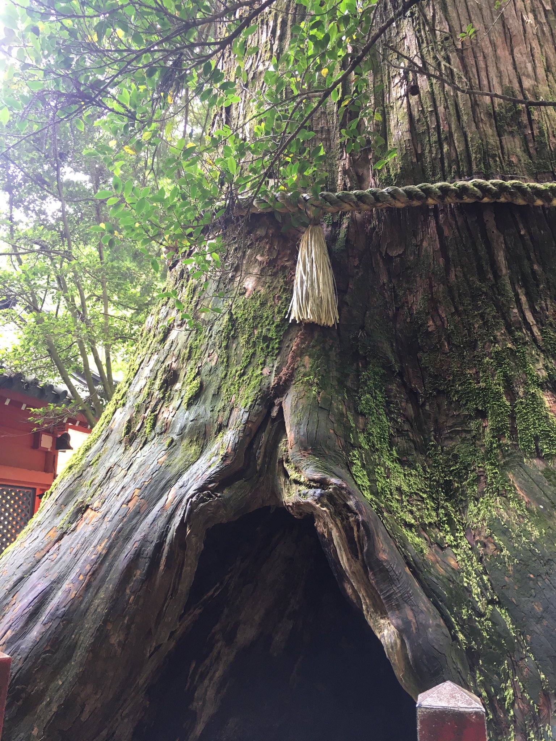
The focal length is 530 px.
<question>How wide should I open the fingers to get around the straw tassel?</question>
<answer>About 0.18m</answer>
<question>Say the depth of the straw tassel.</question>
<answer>About 2.27m</answer>
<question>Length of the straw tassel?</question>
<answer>About 0.43m</answer>
